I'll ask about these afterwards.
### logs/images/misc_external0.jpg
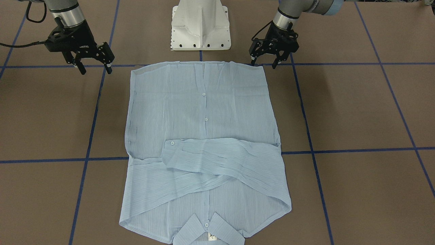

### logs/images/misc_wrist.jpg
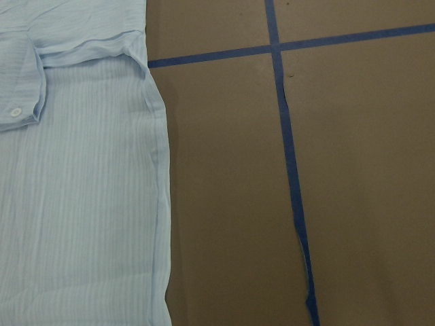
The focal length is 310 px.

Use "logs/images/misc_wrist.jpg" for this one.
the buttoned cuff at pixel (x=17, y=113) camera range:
13.7 inches
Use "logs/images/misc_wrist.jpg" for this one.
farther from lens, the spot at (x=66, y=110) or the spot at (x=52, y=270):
the spot at (x=66, y=110)
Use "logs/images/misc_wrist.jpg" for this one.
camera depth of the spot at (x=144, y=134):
12.7 inches
